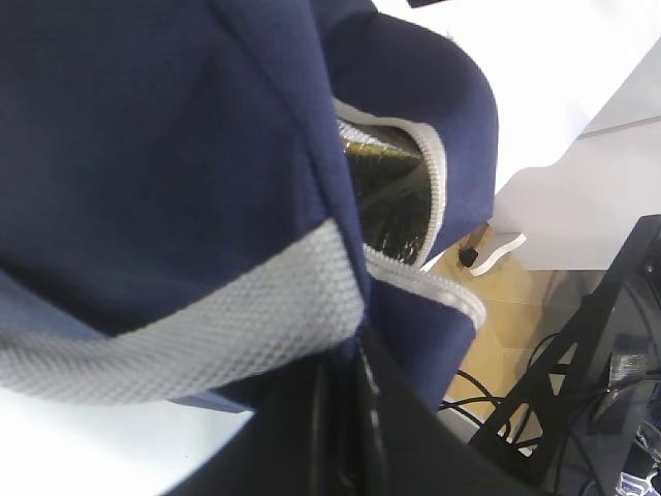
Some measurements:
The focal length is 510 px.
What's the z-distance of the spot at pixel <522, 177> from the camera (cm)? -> 124.8
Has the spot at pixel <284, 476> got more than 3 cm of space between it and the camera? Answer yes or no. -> yes
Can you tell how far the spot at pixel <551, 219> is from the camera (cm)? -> 131.6
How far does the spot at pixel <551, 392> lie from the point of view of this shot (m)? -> 0.573
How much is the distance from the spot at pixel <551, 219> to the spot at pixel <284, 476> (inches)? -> 54.2
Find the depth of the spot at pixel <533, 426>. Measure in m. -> 0.600
